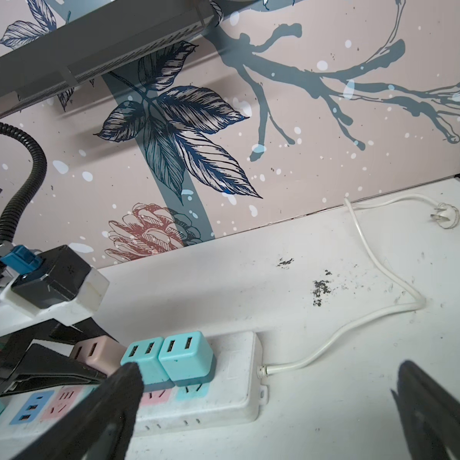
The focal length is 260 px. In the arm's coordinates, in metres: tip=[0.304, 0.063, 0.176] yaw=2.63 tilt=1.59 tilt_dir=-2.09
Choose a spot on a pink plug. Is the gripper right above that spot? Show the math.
Pink plug: pixel (93, 352)
Going straight down, the gripper lands: below the image
Offset right in the image: about -0.198 m
Offset up in the image: about 0.116 m
Image right, in the arm's axes = (cos(yaw), sin(yaw)) = (cos(2.63), sin(2.63)) = (-0.872, 0.490)
Image up, in the arm's axes = (-sin(yaw), cos(yaw)) = (-0.490, -0.872)
Move = offset right * image right + offset up * image up = -0.198 * (-0.872, 0.490) + 0.116 * (-0.490, -0.872) = (0.116, -0.198) m
Target = tip + move = (0.304, 0.063) + (0.116, -0.198) = (0.420, -0.135) m
Length of the move = sqrt(0.116^2 + (-0.198)^2) = 0.229 m
Lined up (within 0.02 m)? 0.229 >= 0.02, so no
